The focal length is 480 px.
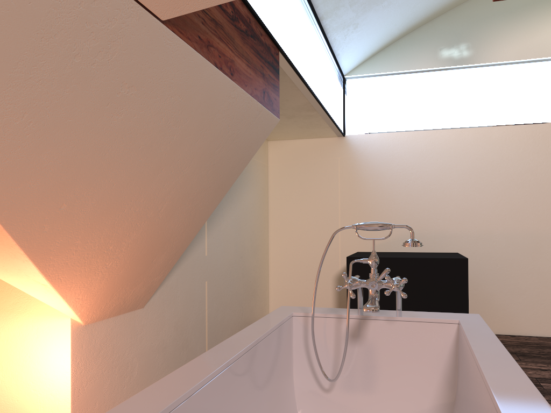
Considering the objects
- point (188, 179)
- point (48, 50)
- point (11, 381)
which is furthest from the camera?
point (11, 381)

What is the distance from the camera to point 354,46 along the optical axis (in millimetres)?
4311

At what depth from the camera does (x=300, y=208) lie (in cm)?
490

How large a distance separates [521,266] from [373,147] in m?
1.75

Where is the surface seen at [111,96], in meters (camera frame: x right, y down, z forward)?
(-0.46, -0.36, 1.32)

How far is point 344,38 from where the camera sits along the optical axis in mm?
4066

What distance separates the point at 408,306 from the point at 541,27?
9.60ft

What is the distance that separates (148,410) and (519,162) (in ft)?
14.2

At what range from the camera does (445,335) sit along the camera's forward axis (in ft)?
5.76

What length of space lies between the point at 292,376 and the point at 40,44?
1414 millimetres

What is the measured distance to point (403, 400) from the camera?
1.75m

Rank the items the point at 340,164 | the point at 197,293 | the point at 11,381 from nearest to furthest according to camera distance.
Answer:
the point at 11,381
the point at 197,293
the point at 340,164

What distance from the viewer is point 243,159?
7.89 feet

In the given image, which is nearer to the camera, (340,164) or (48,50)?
(48,50)

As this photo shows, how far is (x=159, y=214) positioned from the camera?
2.04 m

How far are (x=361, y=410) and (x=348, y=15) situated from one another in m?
3.05

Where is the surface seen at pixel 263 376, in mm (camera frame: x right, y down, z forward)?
(-37, 481, 1523)

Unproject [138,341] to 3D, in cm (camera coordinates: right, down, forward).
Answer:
(-75, 64, 262)

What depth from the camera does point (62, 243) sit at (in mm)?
1597

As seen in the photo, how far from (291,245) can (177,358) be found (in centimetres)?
212

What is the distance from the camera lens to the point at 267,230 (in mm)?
4940

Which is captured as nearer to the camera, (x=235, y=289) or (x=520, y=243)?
(x=235, y=289)

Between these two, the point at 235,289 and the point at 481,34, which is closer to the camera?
the point at 235,289
